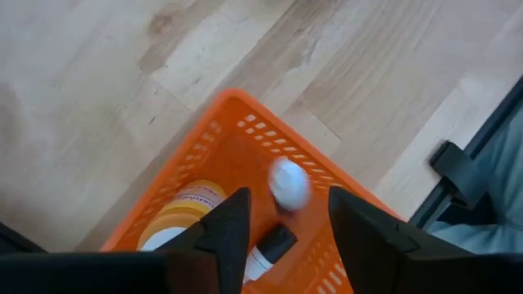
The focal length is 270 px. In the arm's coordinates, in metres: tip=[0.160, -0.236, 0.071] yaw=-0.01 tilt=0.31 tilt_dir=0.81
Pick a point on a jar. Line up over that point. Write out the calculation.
Jar: pixel (189, 203)
Spot straight below the gripper: (255, 163)
Error right in the picture ≈ -0.041 m
Error up in the picture ≈ -0.010 m
Picture right, in the arm's axes = (cos(yaw), sin(yaw)) = (cos(-0.01), sin(-0.01)) = (1.000, -0.010)
Picture up, in the arm's axes = (-sin(yaw), cos(yaw)) = (0.010, 1.000)
Move = error right × picture right + error up × picture up = -0.041 × (1.000, -0.010) + (-0.010) × (0.010, 1.000) = (-0.041, -0.010) m
New position = tip + move = (0.160, -0.236) + (-0.041, -0.010) = (0.119, -0.246) m
Length of the move = √((-0.041)² + (-0.010)²) = 0.042 m
Lined up to begin with (within 0.02 m)? 0.042 ≥ 0.02, so no
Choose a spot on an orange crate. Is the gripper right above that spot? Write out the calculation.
Orange crate: pixel (237, 134)
Spot straight below the gripper: (255, 163)
Error right in the picture ≈ -0.011 m
Error up in the picture ≈ 0.020 m
Picture right, in the arm's axes = (cos(yaw), sin(yaw)) = (cos(-0.01), sin(-0.01)) = (1.000, -0.010)
Picture up, in the arm's axes = (-sin(yaw), cos(yaw)) = (0.010, 1.000)
Move = error right × picture right + error up × picture up = -0.011 × (1.000, -0.010) + 0.020 × (0.010, 1.000) = (-0.011, 0.020) m
New position = tip + move = (0.160, -0.236) + (-0.011, 0.020) = (0.149, -0.216) m
Length of the move = √((-0.011)² + 0.020²) = 0.023 m
Lined up (within 0.02 m)? 0.023 ≥ 0.02, so no
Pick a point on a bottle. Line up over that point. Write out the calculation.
Bottle: pixel (268, 251)
Spot straight below the gripper: (255, 163)
Error right in the picture ≈ 0.005 m
Error up in the picture ≈ -0.054 m
Picture right, in the arm's axes = (cos(yaw), sin(yaw)) = (cos(-0.01), sin(-0.01)) = (1.000, -0.010)
Picture up, in the arm's axes = (-sin(yaw), cos(yaw)) = (0.010, 1.000)
Move = error right × picture right + error up × picture up = 0.005 × (1.000, -0.010) + (-0.054) × (0.010, 1.000) = (0.004, -0.054) m
New position = tip + move = (0.160, -0.236) + (0.004, -0.054) = (0.164, -0.290) m
Length of the move = √(0.004² + (-0.054)²) = 0.054 m
Lined up to begin with (within 0.02 m)? 0.054 ≥ 0.02, so no
